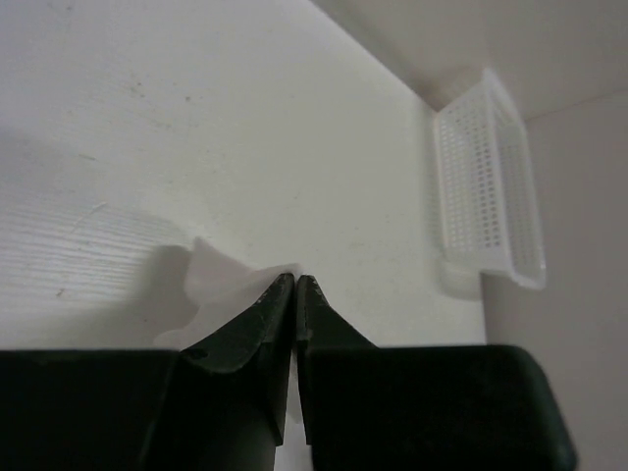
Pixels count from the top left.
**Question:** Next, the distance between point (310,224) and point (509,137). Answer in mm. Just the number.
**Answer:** 592

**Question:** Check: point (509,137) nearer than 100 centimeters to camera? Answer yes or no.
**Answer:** yes

